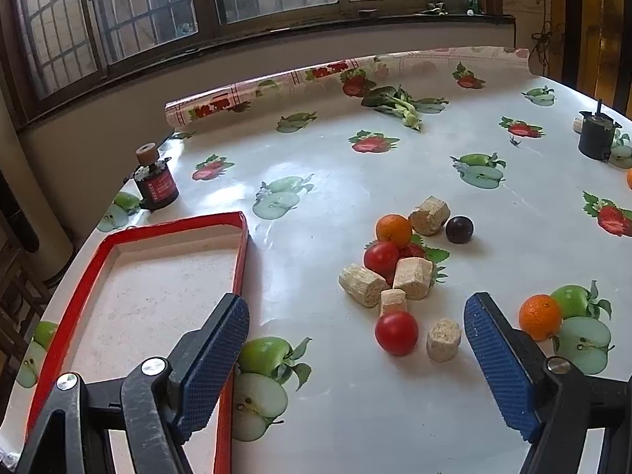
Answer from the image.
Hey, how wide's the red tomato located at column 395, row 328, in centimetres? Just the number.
3.1
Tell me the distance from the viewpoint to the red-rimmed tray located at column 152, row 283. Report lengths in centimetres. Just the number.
31.4
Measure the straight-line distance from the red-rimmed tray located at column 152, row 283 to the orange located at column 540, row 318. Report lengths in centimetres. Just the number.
37.3
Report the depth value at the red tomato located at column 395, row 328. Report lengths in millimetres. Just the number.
227
